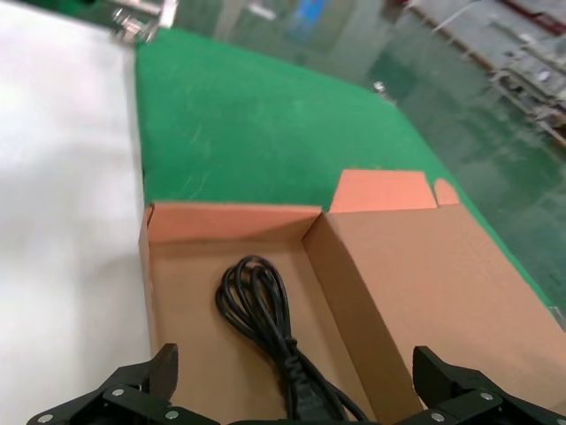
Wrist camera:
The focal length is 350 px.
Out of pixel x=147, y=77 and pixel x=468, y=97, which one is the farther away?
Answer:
Pixel x=468, y=97.
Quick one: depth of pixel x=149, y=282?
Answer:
10.5 in.
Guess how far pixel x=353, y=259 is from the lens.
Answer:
13.2 in.
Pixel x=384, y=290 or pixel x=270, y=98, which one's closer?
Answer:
Pixel x=384, y=290.
